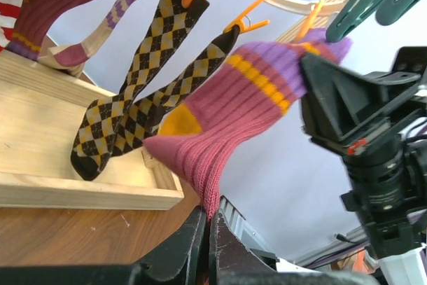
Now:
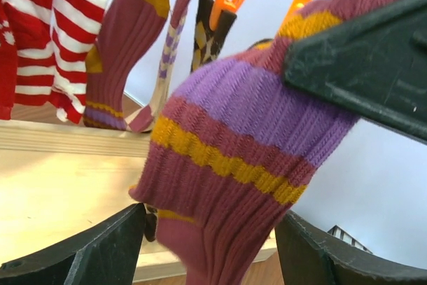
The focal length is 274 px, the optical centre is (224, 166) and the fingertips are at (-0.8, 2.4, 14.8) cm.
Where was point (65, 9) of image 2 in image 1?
out of view
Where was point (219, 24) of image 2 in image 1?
[193, 5]
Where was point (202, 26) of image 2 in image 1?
[170, 0]
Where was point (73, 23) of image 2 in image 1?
out of view
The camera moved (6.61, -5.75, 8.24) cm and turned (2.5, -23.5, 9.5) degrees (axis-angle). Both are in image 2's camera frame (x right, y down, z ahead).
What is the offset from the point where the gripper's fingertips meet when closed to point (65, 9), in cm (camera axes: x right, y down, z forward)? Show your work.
Match in image 1: out of view, so can't triangulate
Depth ≈ 27.2 cm
Right of the camera ≈ -16.0 cm
Down from the camera ≈ -15.9 cm
Offset = (right, down, depth) - fingertips = (-16.0, -15.9, 27.2) - (-0.8, 2.4, 14.8) = (-15.2, -18.3, 12.4) cm
Is that point where the fingertips would close? no
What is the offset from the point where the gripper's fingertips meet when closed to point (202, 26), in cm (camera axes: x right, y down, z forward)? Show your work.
Match in image 1: (170, 0)
Lens distortion: small
Corrected for the turn = (170, 0) rotated by (-2.5, 23.5, -9.5) degrees = (258, 20)
Shift in x = 258 - 202 = 56 px
Pixels from centre = 258 - 224 = 34 px
Depth = (focal length · move right - pixels from centre · move ahead) / shift = (274 · 6.61 - 34 · 8.24) / 56 = (1811.14 - 280.16) / 56 = 1530.98 / 56 = 27.3 cm
Right of the camera ≈ -2.2 cm
Down from the camera ≈ -14.1 cm
Offset = (right, down, depth) - fingertips = (-2.2, -14.1, 27.3) - (-0.8, 2.4, 14.8) = (-1.4, -16.5, 12.5) cm
Is that point where the fingertips would close? no
